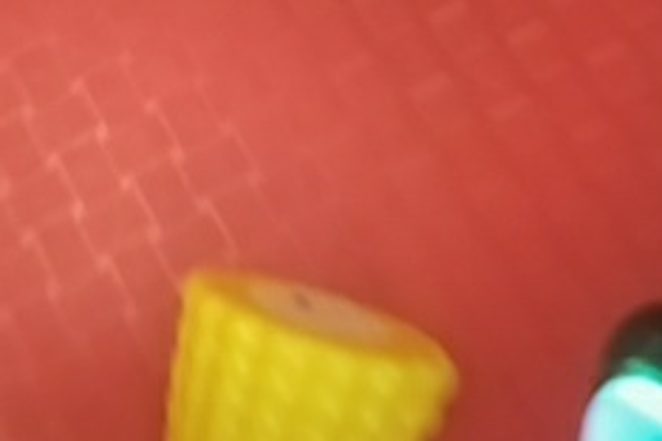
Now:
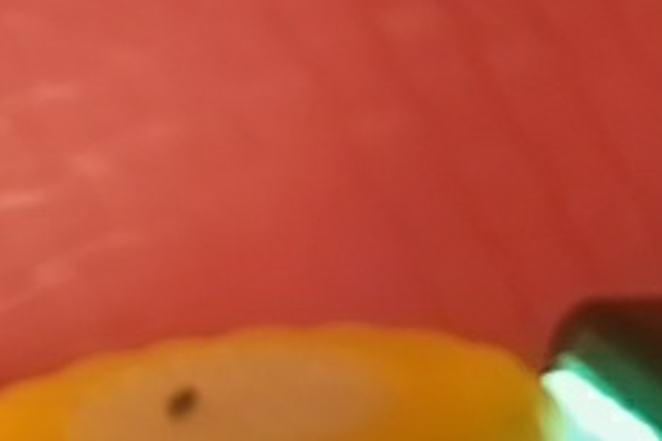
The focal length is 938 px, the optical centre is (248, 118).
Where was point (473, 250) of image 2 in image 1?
[485, 252]
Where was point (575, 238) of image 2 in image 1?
[559, 242]
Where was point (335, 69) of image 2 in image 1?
[381, 127]
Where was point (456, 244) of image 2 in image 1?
[472, 248]
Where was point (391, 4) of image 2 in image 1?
[420, 79]
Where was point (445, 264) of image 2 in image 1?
[465, 262]
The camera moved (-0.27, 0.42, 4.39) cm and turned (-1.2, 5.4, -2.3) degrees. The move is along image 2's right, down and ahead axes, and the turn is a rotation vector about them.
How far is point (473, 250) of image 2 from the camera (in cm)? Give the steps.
Same point in image 1: (485, 252)
Lens distortion: small
Without the rotation = (485, 252) rotated by (1.2, -5.4, 2.3) degrees = (387, 237)
Disparity in x = 387 - 473 = -86 px
Pixels from centre = 387 - 248 = 139 px
Depth = (focal length · move right - pixels from centre · move ahead) / disparity = (938 · (-0.27) - 139 · 4.39) / (-86) = (-253.26 - 610.21) / (-86) = -863.47 / (-86) = 10.0 cm
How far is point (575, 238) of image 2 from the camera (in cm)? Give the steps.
Same point in image 1: (559, 242)
Lens distortion: small
Without the rotation = (559, 242) rotated by (1.2, -5.4, 2.3) degrees = (458, 229)
Disparity in x = 458 - 575 = -117 px
Pixels from centre = 458 - 248 = 210 px
Depth = (focal length · move right - pixels from centre · move ahead) / disparity = (938 · (-0.27) - 210 · 4.39) / (-117) = (-253.26 - 921.9) / (-117) = -1175.16 / (-117) = 10.0 cm
